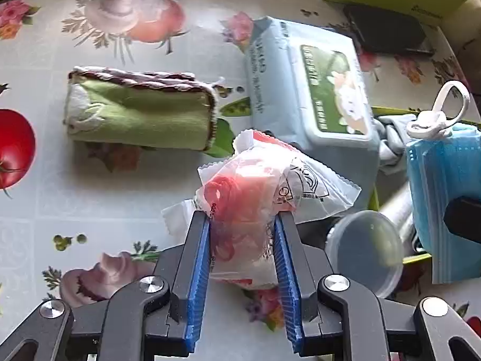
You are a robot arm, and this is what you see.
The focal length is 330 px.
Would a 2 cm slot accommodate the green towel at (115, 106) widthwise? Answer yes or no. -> no
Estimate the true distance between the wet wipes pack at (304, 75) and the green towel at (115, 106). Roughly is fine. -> approximately 14 cm
